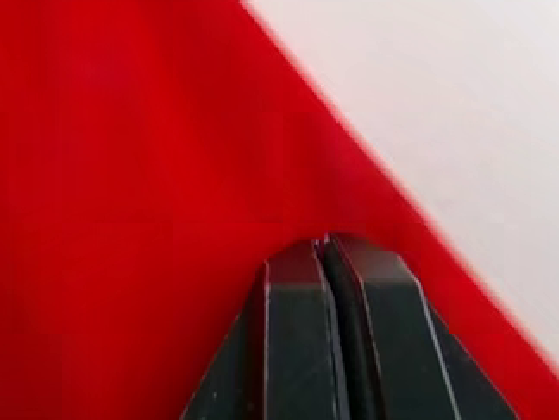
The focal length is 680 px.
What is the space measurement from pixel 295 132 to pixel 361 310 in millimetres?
46

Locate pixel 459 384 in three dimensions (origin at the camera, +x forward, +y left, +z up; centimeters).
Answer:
(6.3, -1.7, -1.6)

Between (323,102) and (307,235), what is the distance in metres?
0.03

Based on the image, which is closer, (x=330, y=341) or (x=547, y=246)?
(x=330, y=341)

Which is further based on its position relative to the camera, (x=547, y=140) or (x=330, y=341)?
(x=547, y=140)

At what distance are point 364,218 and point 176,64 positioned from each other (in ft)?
0.13

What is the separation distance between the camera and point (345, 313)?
0.07 m

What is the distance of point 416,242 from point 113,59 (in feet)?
0.19

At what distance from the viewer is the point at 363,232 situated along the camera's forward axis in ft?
0.34

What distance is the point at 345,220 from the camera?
0.339 ft

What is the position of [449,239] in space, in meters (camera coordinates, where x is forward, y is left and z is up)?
(0.109, -0.027, -0.005)

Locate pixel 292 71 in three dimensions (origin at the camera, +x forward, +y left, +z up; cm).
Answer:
(11.4, -0.2, 2.3)

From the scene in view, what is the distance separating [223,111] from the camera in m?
0.11

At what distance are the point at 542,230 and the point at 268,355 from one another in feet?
0.22

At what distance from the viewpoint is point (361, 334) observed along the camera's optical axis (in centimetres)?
6.7

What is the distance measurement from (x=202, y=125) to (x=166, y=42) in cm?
1.7

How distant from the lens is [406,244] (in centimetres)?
10.7

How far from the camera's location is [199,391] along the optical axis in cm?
6.5

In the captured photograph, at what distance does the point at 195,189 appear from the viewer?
0.344 feet

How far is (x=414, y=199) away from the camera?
0.359ft
